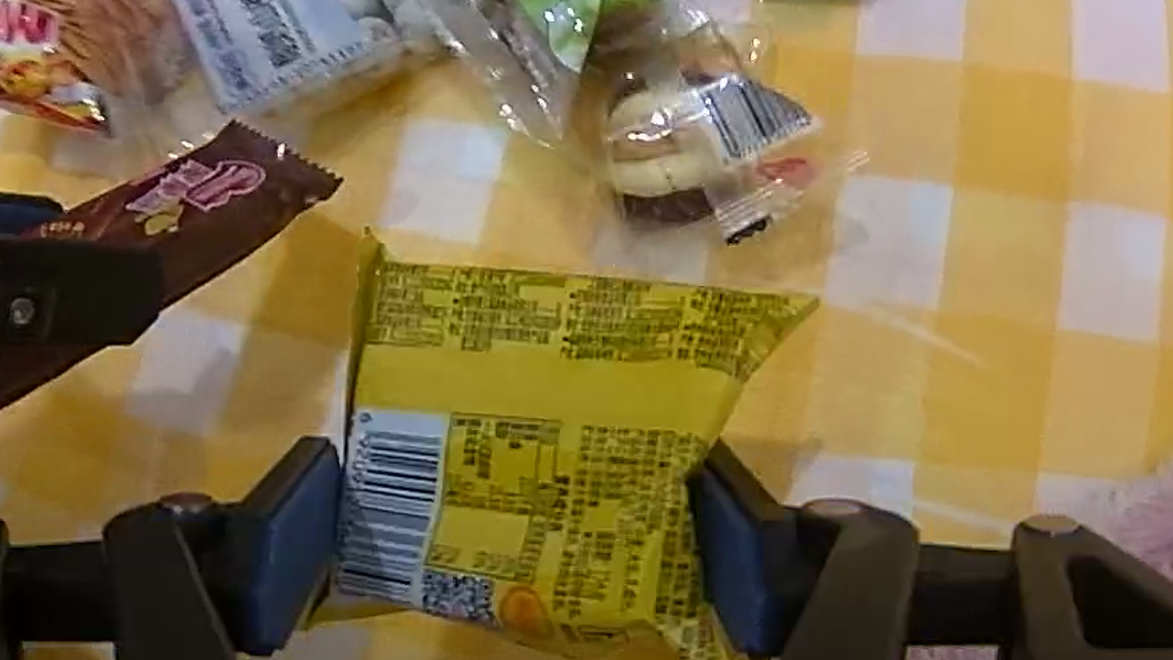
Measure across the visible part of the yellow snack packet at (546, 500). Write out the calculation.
Real span ≈ 5.0 cm
Edges: (520, 642), (589, 275)
Apparent span = √((589 - 520)² + (642 - 275)²) = 373 px
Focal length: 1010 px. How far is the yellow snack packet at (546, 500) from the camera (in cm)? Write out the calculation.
Depth = focal length · real span / apparent span = 1010 · 5.0 / 373 = 13.5 cm
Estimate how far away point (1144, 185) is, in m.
0.205
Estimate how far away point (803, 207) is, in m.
0.228
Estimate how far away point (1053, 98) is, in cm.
21.8
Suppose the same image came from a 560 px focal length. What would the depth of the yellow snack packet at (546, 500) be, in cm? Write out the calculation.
Depth = focal length · real span / apparent span = 560 · 5.0 / 373 = 7.5 cm
